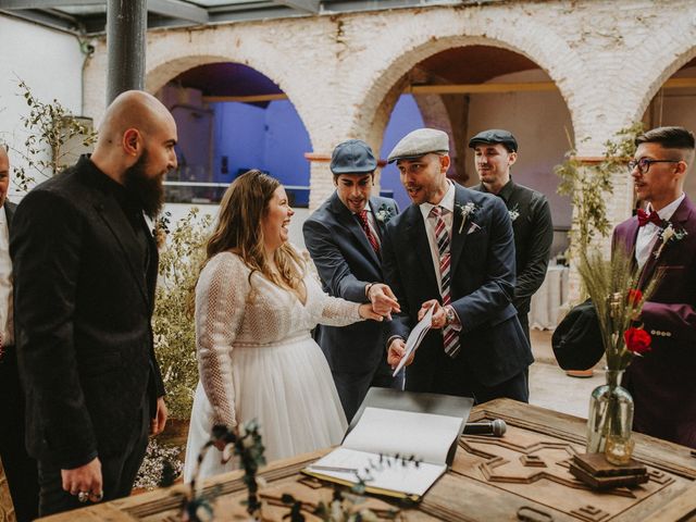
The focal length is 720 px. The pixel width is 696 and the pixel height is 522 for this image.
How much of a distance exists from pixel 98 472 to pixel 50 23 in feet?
36.4

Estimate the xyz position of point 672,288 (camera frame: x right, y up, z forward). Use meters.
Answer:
(1.28, -0.11, 2.84)

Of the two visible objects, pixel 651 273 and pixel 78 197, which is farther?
pixel 651 273

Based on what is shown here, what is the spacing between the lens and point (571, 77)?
354 inches

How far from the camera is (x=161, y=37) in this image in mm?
11609

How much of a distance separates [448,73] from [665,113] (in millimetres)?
4169

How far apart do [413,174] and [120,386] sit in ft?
4.77

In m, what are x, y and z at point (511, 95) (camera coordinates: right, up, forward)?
(3.45, 3.49, 15.22)

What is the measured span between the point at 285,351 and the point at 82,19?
35.4ft

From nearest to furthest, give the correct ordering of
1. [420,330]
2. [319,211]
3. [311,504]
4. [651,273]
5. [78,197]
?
[311,504]
[78,197]
[420,330]
[651,273]
[319,211]

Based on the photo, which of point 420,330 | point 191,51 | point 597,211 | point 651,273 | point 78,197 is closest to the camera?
point 78,197

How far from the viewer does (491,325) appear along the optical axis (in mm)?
3014

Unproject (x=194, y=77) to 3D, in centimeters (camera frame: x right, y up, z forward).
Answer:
(-335, 399, 1576)

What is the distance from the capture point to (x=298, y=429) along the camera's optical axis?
278 centimetres

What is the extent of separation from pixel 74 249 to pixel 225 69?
13.8 m

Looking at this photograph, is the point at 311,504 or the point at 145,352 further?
the point at 145,352

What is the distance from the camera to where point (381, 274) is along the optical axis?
362 centimetres

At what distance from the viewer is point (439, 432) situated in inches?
83.0

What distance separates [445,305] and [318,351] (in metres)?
0.56

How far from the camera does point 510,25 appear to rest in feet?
30.2

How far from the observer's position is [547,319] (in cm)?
970

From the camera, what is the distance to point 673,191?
9.59 ft

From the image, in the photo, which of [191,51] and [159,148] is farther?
[191,51]
